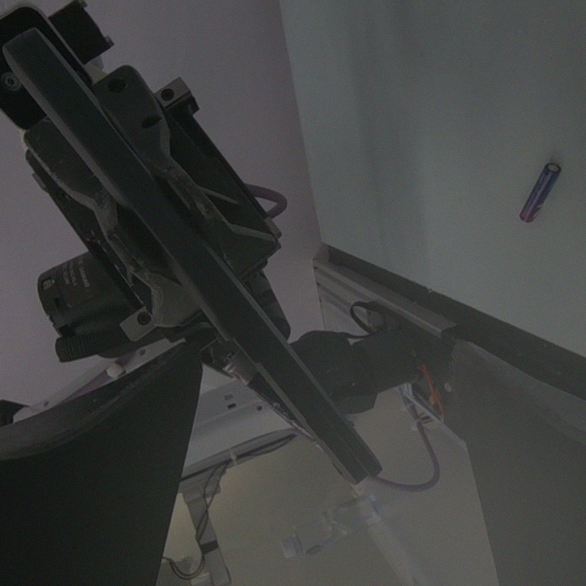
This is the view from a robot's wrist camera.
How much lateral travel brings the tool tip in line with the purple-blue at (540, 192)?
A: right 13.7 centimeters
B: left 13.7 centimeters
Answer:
A
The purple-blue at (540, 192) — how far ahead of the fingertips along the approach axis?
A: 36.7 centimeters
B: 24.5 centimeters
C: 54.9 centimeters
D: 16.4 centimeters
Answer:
D
